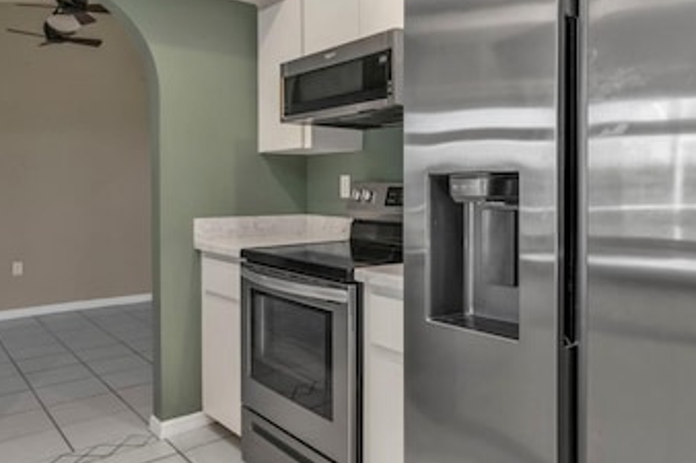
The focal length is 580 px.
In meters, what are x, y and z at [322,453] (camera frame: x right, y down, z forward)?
(-0.08, 0.78, 2.09)

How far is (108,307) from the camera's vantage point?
5734mm

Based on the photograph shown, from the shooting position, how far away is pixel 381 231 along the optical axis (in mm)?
2480

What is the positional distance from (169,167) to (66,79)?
3200 millimetres

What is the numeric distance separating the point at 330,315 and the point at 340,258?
27 cm

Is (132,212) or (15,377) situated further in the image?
(132,212)

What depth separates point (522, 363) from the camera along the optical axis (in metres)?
1.13

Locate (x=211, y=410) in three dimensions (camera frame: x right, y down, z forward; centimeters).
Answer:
(-66, 87, 294)

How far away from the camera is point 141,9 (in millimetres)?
2808

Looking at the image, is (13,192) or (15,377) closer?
(15,377)

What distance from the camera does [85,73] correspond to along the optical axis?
553 centimetres

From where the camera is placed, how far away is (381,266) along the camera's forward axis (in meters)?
1.98

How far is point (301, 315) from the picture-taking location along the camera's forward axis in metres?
2.20

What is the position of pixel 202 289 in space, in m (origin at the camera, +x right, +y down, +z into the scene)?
(-0.71, 0.28, 2.98)

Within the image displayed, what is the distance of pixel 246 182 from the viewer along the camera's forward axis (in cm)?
320

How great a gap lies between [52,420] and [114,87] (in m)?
3.55

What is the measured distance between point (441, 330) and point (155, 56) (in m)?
2.19

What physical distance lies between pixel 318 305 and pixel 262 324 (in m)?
0.46

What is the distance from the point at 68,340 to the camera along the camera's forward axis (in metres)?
4.66

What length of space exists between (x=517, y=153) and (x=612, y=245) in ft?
0.85

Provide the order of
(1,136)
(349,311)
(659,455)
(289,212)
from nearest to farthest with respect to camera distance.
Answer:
1. (659,455)
2. (349,311)
3. (289,212)
4. (1,136)

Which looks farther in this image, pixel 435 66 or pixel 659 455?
pixel 435 66

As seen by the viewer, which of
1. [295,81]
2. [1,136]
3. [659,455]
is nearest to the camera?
[659,455]
